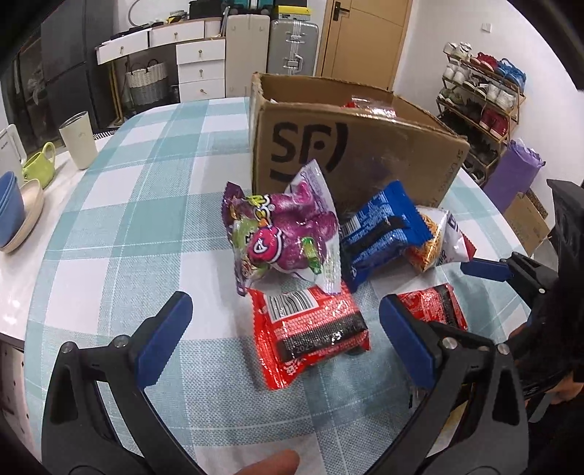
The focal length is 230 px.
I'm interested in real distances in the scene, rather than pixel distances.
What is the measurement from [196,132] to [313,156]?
29.2 centimetres

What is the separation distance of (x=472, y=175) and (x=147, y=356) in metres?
2.198

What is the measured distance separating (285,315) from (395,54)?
317.1 centimetres

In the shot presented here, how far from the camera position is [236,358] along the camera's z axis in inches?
5.81

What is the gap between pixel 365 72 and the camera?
203.5 centimetres

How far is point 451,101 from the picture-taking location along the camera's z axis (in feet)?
4.488

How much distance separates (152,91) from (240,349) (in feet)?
6.872

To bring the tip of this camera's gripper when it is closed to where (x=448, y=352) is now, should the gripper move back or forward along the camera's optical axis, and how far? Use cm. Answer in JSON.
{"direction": "back", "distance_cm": 7.5}

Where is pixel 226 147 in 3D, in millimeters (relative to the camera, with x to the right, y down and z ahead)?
(-96, -132, 336)

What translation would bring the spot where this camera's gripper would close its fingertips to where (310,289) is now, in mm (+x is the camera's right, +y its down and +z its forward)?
(17, 8, 28)

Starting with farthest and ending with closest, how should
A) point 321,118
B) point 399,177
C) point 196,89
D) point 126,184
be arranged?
point 196,89 → point 126,184 → point 399,177 → point 321,118

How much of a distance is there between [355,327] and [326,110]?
157 millimetres

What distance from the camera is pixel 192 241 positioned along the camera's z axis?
8.38 inches

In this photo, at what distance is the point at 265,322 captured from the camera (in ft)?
0.471

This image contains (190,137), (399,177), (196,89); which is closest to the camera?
(399,177)

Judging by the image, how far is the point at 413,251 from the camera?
7.22 inches

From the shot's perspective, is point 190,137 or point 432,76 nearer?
point 190,137

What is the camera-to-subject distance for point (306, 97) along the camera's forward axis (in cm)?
28.5

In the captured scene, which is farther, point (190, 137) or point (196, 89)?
point (196, 89)

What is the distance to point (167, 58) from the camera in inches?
51.62

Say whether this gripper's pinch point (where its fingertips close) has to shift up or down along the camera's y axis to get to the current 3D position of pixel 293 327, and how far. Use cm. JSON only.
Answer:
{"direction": "down", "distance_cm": 2.8}

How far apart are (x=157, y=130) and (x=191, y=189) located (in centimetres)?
23.1

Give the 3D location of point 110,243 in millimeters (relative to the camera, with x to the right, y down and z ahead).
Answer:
(-197, 15, 195)

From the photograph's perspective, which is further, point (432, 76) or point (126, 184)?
point (432, 76)

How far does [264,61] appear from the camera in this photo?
140.3 centimetres

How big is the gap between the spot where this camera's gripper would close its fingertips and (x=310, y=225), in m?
0.057

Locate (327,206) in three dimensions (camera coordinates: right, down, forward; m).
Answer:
(0.031, -0.018, 0.169)
